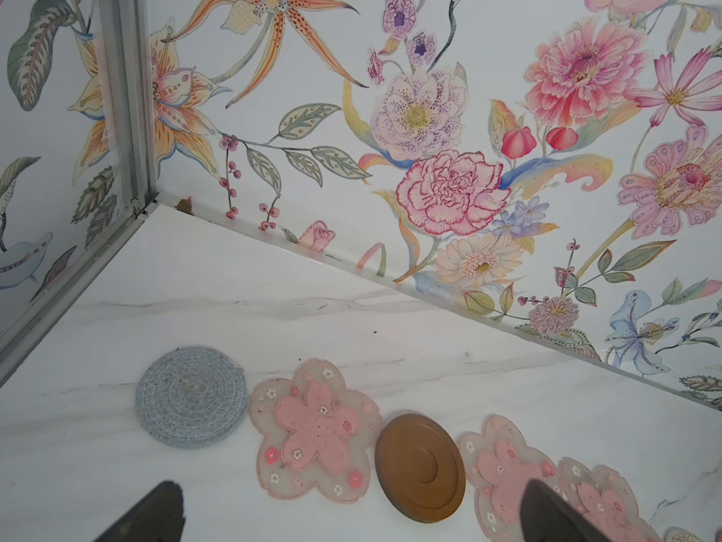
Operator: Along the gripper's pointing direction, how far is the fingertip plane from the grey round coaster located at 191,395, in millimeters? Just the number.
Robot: 227
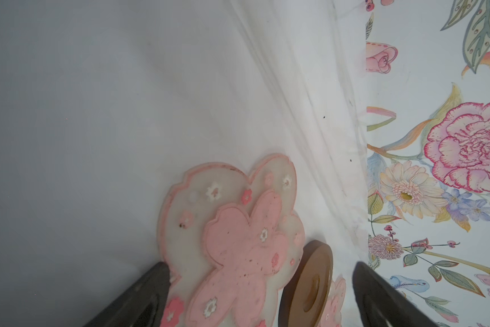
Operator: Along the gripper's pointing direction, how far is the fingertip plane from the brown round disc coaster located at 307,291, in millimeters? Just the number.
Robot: 70
